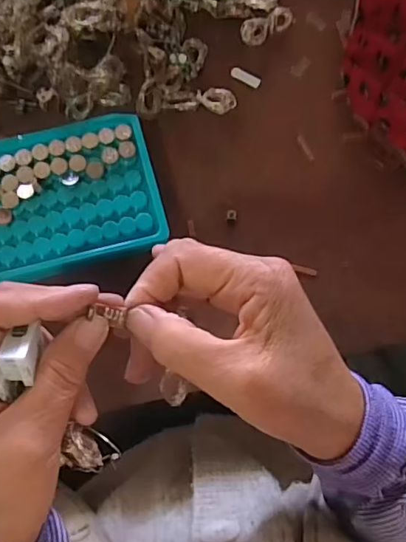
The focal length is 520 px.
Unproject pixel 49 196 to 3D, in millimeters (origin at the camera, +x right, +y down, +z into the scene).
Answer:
(-103, -50, 351)

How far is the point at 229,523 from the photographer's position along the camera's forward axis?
1.057 feet

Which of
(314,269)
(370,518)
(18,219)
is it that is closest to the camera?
(370,518)

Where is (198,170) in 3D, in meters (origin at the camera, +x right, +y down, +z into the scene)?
(-0.004, -0.073, 0.394)

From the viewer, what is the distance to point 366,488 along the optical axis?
250mm

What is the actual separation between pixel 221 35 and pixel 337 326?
0.242m

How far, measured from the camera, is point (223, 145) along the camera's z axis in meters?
0.401

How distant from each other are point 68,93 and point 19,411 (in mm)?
257

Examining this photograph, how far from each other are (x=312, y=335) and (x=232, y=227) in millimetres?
163

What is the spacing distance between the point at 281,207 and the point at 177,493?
0.223 metres

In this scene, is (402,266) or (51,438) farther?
(402,266)

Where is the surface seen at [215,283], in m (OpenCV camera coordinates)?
(0.005, 0.006, 0.244)

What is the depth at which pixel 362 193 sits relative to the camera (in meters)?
0.398

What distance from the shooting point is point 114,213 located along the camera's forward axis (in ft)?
1.156

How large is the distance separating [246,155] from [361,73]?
10.8cm

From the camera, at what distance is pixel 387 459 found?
24.3 centimetres

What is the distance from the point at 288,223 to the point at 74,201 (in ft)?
0.503

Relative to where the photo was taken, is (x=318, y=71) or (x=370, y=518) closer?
(x=370, y=518)

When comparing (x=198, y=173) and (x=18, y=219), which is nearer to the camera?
(x=18, y=219)

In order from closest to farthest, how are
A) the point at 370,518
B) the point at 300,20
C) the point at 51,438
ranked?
the point at 51,438, the point at 370,518, the point at 300,20

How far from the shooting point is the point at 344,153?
0.402 meters

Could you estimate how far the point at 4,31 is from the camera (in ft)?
1.255

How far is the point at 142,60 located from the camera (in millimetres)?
407
